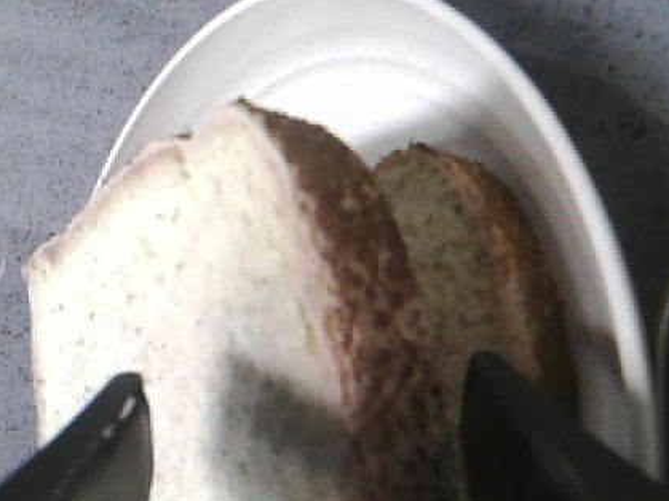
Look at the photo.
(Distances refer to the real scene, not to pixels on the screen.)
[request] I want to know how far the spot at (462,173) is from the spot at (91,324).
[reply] 8.4 centimetres
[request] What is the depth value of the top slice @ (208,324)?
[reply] 12.9 centimetres
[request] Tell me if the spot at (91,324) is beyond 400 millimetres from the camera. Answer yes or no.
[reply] no
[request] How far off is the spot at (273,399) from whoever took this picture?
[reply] 11.5 centimetres
